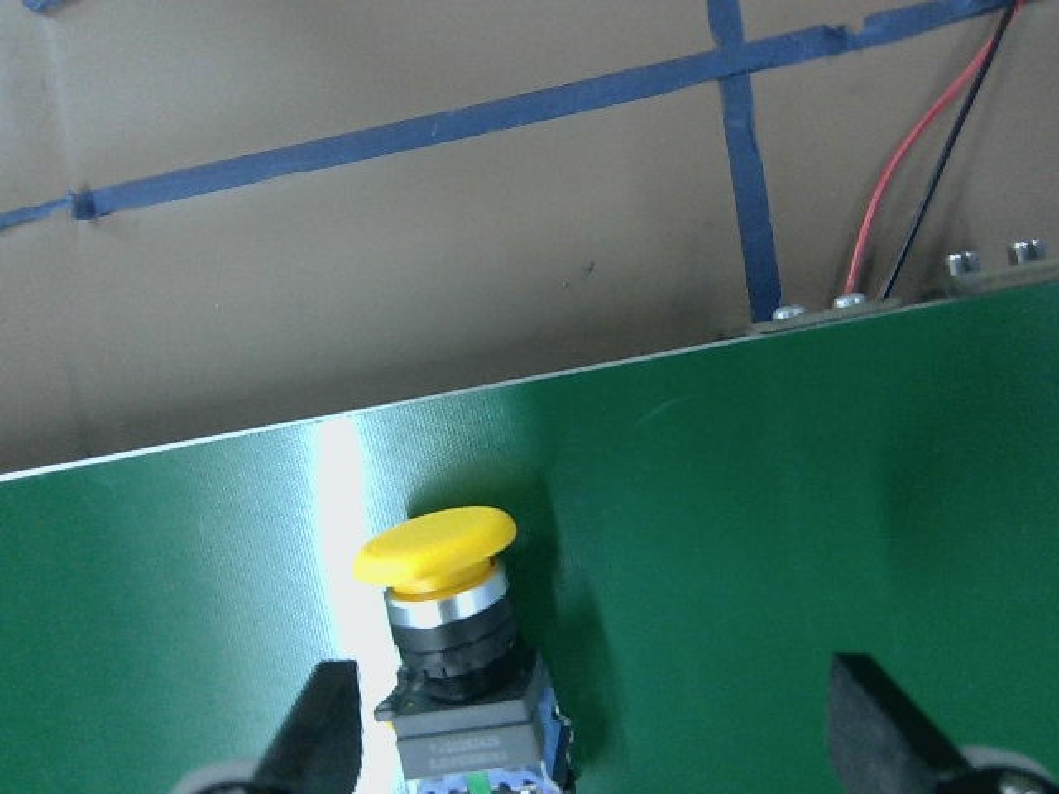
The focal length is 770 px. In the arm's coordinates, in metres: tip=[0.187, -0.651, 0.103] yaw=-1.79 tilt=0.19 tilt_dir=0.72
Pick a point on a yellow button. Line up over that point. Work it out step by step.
Yellow button: pixel (436, 554)
Where the gripper would land: (601, 623)
Gap right in the picture ≈ -0.035 m
Gap up in the picture ≈ 0.022 m
Picture right, in the arm's axes = (cos(yaw), sin(yaw)) = (cos(-1.79), sin(-1.79)) = (-0.217, -0.976)
Picture up, in the arm's axes = (-sin(yaw), cos(yaw)) = (0.976, -0.217)
Move = gap right × picture right + gap up × picture up = -0.035 × (-0.217, -0.976) + 0.022 × (0.976, -0.217) = (0.029, 0.029) m
New position = tip + move = (0.187, -0.651) + (0.029, 0.029) = (0.216, -0.622) m
Distance to move = √(0.029² + 0.029²) = 0.041 m
Lined up to begin with (within 0.02 m)? 0.041 ≥ 0.02, so no
